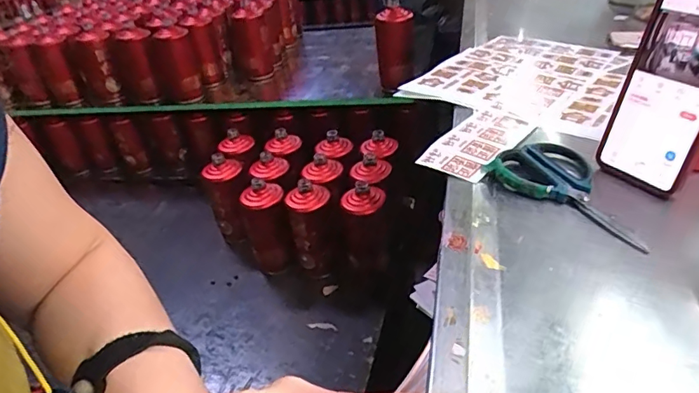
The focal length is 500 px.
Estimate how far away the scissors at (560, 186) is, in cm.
45.2
